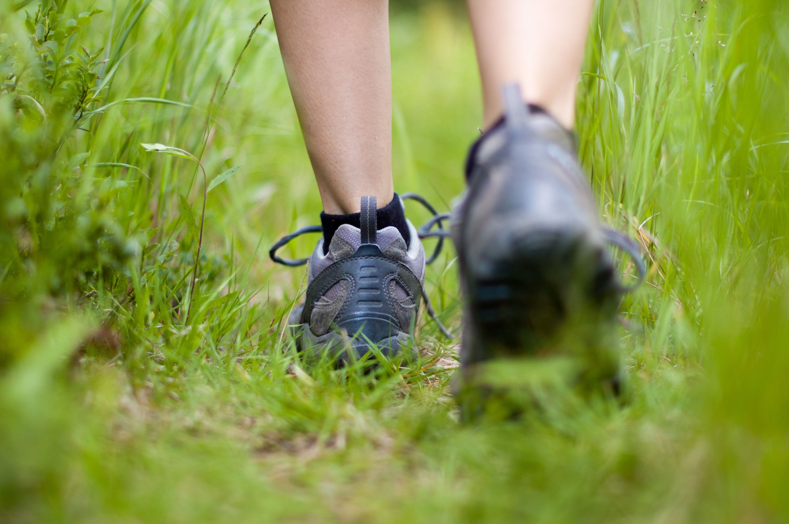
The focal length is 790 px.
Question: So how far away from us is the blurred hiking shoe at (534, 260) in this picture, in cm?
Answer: 40 centimetres.

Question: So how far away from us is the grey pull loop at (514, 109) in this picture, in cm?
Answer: 44 centimetres.

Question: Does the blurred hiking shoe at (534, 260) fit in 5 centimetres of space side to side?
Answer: No.

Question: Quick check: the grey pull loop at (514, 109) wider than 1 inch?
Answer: No.

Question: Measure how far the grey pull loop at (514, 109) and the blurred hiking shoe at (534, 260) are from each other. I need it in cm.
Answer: 9 centimetres.

